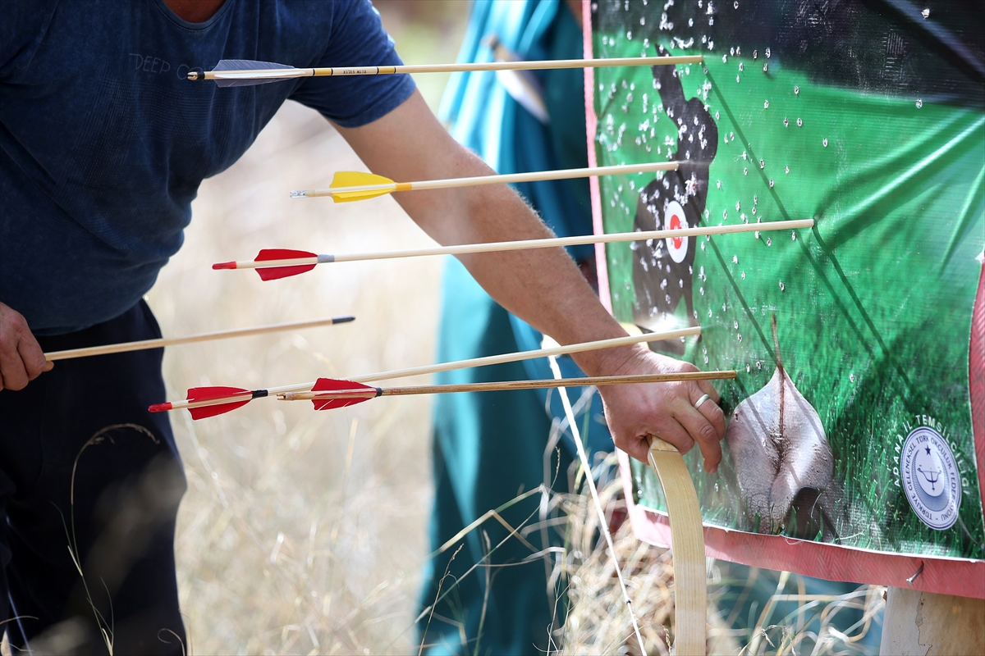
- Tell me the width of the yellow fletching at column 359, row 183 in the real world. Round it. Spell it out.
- three centimetres
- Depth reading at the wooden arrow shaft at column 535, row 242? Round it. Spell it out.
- one hundred sixty-two centimetres
